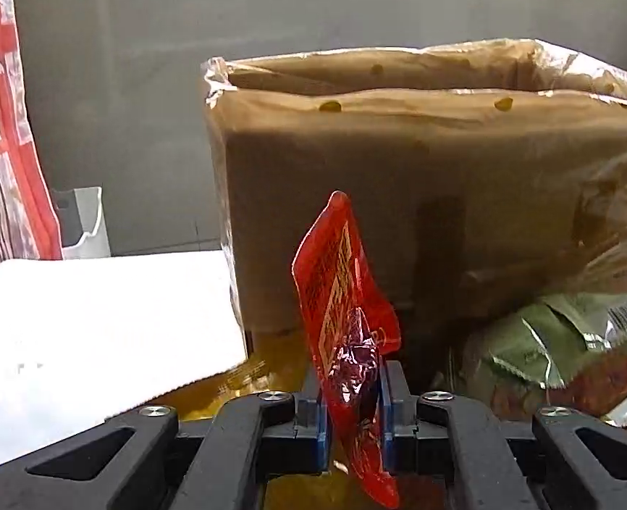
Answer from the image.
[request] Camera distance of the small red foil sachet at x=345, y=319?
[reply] 130 mm.
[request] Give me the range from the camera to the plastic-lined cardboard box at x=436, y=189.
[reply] 279 mm.
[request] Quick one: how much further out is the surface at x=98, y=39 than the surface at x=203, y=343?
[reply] 853 mm.
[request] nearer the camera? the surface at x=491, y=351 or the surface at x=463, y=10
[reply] The surface at x=491, y=351.
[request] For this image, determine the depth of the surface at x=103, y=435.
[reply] 87 mm.
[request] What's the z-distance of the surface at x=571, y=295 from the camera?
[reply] 274 mm.
